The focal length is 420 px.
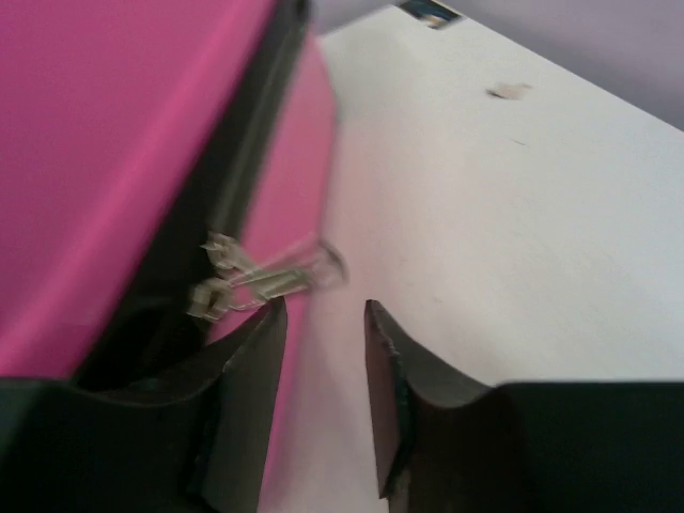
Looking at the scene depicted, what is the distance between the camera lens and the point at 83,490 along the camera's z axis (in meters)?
0.040

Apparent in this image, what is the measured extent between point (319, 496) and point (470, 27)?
0.443m

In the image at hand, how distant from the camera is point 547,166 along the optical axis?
0.912ft

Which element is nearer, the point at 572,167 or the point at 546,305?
the point at 546,305

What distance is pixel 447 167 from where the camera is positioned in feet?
1.001

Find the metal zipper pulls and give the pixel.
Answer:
(268, 276)

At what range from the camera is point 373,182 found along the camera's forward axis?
318mm

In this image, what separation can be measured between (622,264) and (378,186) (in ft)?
0.537

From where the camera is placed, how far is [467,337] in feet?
0.724

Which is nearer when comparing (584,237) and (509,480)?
(509,480)

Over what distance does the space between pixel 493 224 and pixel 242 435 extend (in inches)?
8.51

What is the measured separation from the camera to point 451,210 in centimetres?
27.8

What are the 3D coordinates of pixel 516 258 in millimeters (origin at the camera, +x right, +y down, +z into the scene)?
(101, -3, 242)

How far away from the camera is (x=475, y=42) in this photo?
1.324ft

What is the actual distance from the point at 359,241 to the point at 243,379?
202 millimetres

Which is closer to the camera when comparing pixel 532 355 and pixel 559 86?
pixel 532 355

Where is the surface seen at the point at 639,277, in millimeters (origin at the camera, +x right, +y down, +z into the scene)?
(154, 7, 214)

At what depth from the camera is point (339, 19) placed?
538 millimetres
